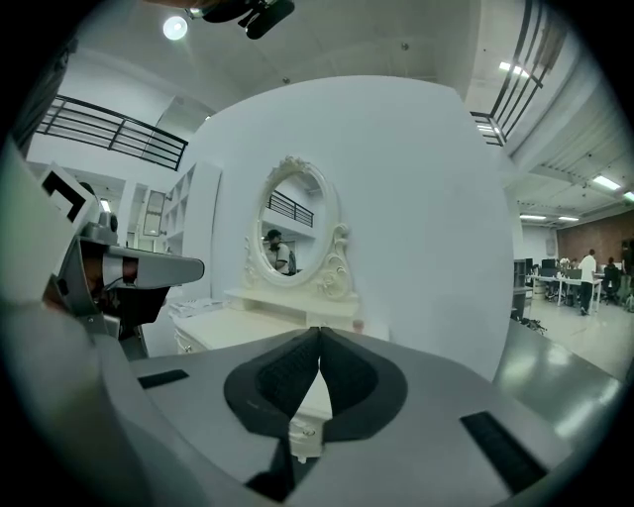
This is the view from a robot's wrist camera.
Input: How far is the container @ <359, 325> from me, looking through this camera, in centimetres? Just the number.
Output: 36.1
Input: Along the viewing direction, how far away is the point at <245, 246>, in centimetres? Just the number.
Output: 86.8
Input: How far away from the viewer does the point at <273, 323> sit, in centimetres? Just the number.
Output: 58.9
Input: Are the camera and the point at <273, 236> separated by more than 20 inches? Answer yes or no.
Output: yes
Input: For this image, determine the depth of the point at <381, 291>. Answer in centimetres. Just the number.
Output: 56.7
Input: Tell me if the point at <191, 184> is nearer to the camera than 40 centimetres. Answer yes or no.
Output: no
